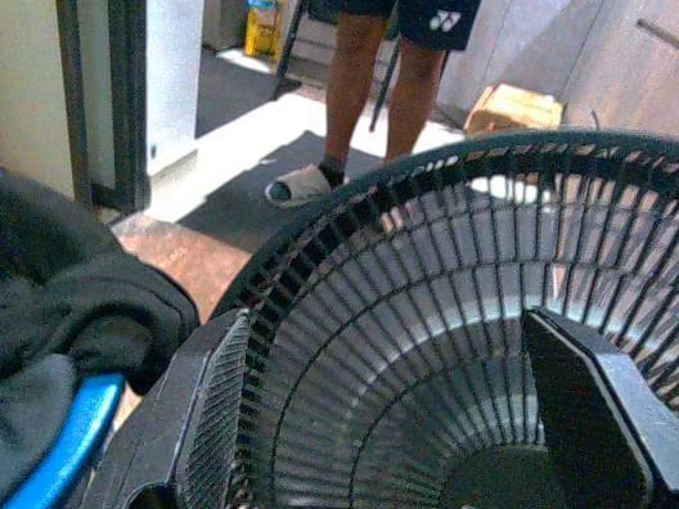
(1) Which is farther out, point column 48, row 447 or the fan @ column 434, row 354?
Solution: I'd go with the fan @ column 434, row 354.
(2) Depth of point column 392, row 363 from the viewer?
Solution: Close to 21.3 cm.
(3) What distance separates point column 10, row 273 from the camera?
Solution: 27.9 cm.
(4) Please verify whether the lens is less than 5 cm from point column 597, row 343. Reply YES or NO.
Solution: NO
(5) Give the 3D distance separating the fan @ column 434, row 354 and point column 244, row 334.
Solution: My estimate is 12.5 cm.
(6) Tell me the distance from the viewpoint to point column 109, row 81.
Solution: Point column 109, row 81 sits about 99.5 cm away.
